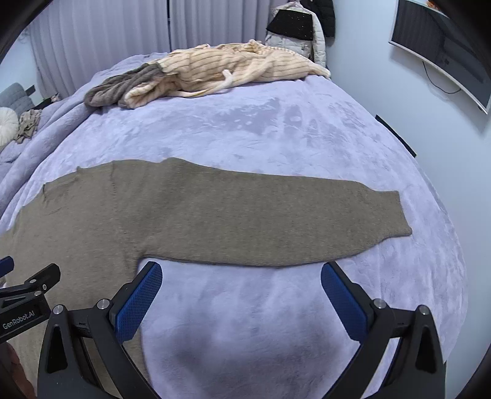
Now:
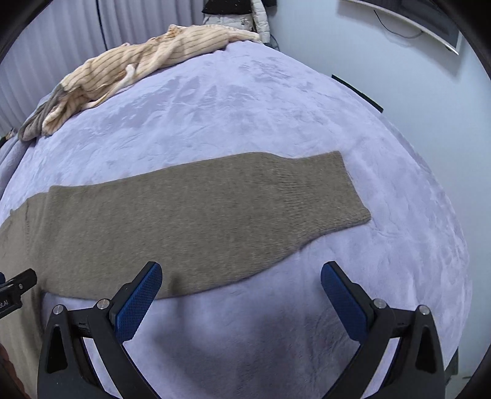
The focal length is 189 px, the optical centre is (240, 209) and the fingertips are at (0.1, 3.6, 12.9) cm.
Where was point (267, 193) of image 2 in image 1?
[365, 208]
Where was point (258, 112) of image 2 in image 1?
[352, 153]
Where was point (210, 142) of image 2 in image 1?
[323, 166]
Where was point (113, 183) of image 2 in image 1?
[251, 175]
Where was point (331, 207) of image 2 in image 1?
[393, 223]
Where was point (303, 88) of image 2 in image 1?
[374, 138]
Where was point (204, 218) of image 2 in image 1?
[332, 216]
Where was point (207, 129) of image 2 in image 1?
[319, 155]
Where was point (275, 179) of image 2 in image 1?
[368, 201]
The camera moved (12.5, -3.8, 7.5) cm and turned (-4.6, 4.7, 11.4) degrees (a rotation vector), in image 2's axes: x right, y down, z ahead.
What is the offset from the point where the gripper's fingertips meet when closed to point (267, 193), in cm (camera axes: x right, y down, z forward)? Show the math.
Same point in image 1: (365, 208)
Lens distortion: too large to triangulate
Depth ≈ 15.9 cm
Right of the camera = (x − centre x) × depth / focal length = (267 − 240) × 15.9 / 189 = 2.3 cm
Down from the camera = (y − centre y) × depth / focal length = (193 − 209) × 15.9 / 189 = -1.3 cm
From the fingertips = (right, down, depth) − fingertips = (2.3, -1.3, 15.9) − (0.1, 3.6, 12.9) = (2.2, -4.9, 3.0) cm
Between the fingers? no
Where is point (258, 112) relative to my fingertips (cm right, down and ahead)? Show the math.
Same point in image 1: (352, 153)
Lens distortion: too large to triangulate
Depth ≈ 21.2 cm
Right of the camera ≈ 2.3 cm
Down from the camera ≈ -12.2 cm
From the fingertips = (right, down, depth) − fingertips = (2.3, -12.2, 21.2) − (0.1, 3.6, 12.9) = (2.2, -15.8, 8.3) cm
Between the fingers? no
